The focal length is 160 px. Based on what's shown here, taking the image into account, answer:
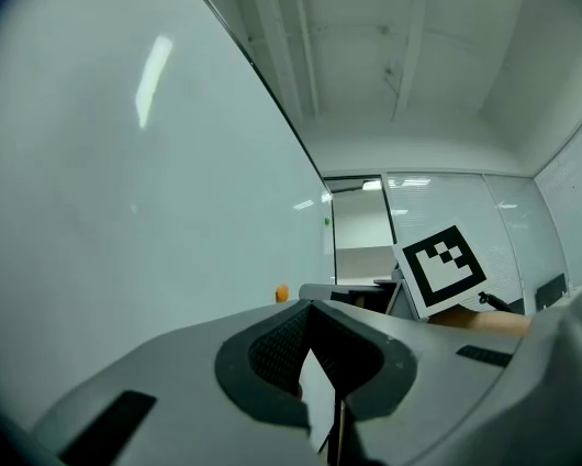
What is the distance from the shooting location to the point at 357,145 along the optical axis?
152.4 centimetres

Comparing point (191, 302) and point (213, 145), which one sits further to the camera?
point (213, 145)

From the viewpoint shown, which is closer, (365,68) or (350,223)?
(365,68)

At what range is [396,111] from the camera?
1.456 metres

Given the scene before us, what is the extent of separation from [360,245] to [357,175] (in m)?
1.881

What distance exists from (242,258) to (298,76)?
2.161 metres

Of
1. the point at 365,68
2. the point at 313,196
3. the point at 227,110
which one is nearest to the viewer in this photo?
the point at 227,110

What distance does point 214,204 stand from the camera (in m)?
0.171

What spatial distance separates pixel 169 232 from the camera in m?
0.125

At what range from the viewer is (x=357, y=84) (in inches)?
58.29

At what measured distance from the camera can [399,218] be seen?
119.8cm

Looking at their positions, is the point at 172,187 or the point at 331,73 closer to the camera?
the point at 172,187

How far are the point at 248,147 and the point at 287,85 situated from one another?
1837 millimetres

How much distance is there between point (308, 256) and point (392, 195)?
4.224 feet

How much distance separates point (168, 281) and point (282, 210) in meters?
0.217

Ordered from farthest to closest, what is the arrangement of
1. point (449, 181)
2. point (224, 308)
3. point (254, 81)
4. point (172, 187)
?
point (449, 181)
point (254, 81)
point (224, 308)
point (172, 187)

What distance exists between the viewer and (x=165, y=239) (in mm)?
121

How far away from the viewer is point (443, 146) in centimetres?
129.4

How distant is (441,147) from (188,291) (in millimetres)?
2365

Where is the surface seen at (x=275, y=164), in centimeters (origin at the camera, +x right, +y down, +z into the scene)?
(-3.1, -12.8, 29.4)

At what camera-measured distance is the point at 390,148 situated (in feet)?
4.703

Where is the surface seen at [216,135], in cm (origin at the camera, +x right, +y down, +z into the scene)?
(-9.2, -11.5, 17.4)

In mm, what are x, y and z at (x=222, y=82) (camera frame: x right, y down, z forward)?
(-103, -208, 175)
